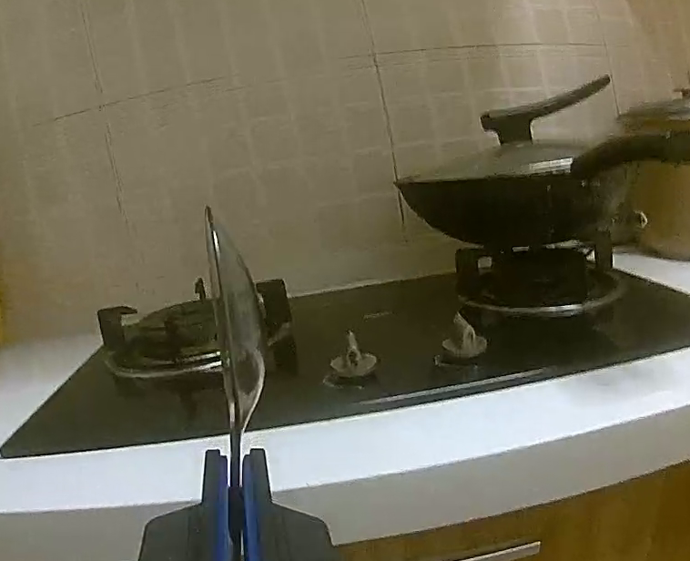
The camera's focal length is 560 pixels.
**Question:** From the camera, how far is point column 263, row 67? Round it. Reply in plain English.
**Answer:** Looking through the camera, point column 263, row 67 is about 82 cm away.

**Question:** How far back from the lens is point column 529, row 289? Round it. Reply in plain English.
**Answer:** The range from the camera to point column 529, row 289 is 61 cm.

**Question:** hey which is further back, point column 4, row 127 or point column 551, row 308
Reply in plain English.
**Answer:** Comparing how far point column 4, row 127 and point column 551, row 308 are from the camera, the farther is point column 4, row 127.

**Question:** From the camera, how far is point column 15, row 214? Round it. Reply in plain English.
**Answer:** The depth at point column 15, row 214 is 81 cm.

